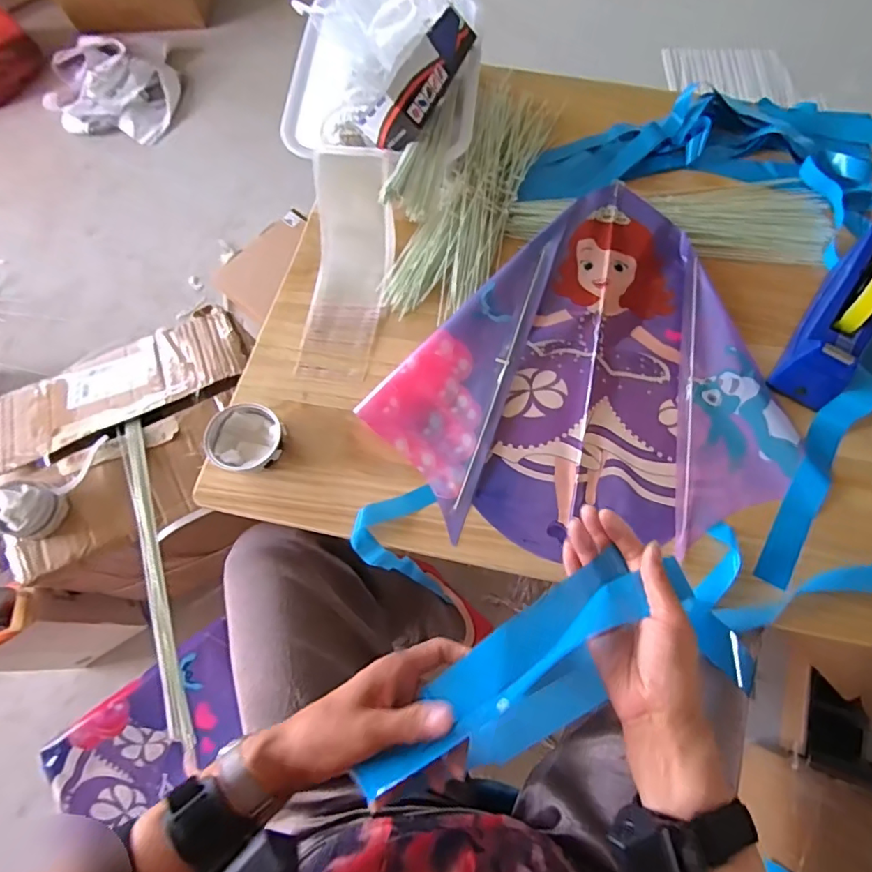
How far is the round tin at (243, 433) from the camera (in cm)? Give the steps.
Edge pixels: (203, 437), (283, 437)
Physical size ~ 9.2 cm
Size in the image = 283 - 203 = 80 px
Focal length ~ 530 px
Depth = focal length * physical size / size in the image = 530 * 9.2 / 80 = 61.0 cm
